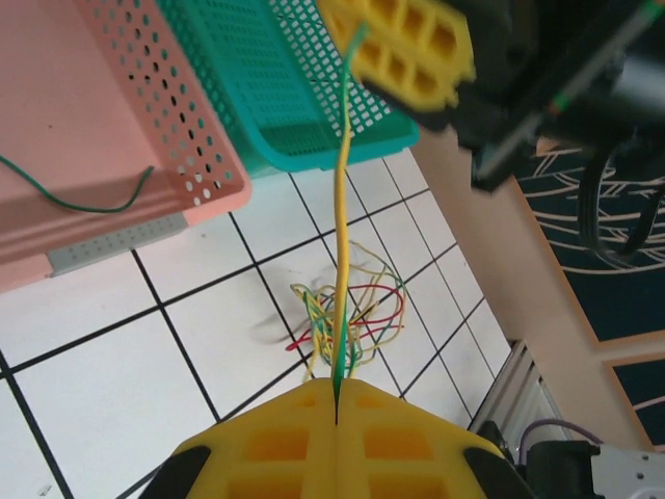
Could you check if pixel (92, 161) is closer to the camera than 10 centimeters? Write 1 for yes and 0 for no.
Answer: 0
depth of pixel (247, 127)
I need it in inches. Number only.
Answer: 11.5
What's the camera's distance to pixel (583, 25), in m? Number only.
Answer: 0.121
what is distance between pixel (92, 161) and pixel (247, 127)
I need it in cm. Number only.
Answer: 12.6
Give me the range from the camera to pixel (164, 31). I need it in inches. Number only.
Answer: 11.9
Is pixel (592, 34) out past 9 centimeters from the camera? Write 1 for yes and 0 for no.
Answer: 1
